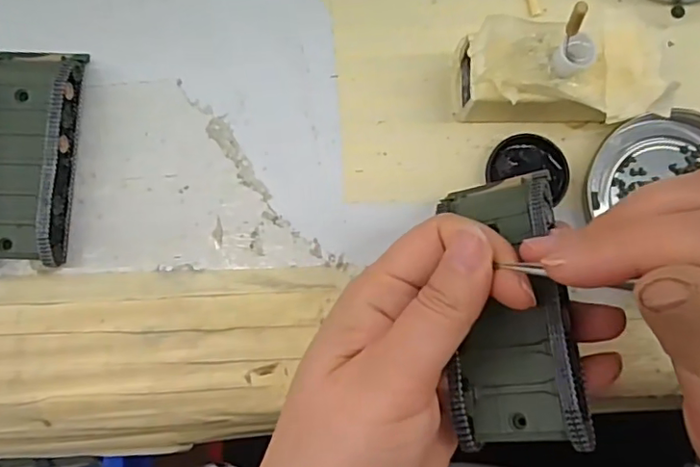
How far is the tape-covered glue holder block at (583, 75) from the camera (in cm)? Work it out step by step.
Endpoints: (456, 77), (676, 83)
Physical size ≈ 9.4 cm
Size in pixels = √((676 - 456)² + (83 - 77)²) = 220 px
Focal length ≈ 560 px
Depth = focal length · physical size / size in pixels = 560 · 9.4 / 220 = 23.9 cm
